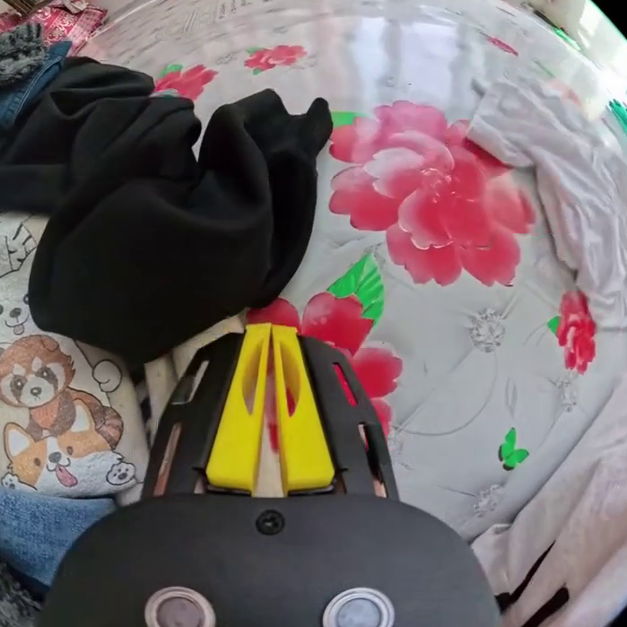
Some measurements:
What's the depth of the spot at (427, 440) in this frame, in centimeters?
14 centimetres.
Can you tell if the spot at (439, 283) is more than 9 centimetres away from the camera? Yes or no?
Yes.
What's the camera depth reading for the spot at (444, 264), in centimeters?
15 centimetres.
If I'm looking through this camera, how far away is the spot at (66, 315), in centimeters?
7 centimetres.
Compute the depth of the spot at (310, 291) in camera coordinates. (Unit: centimeters)
15 centimetres.
Say the depth of the spot at (483, 289). (Unit: centimeters)
15 centimetres.
What is the Euclidean distance between the spot at (366, 318) and the spot at (444, 264), in centimeters?
6 centimetres.
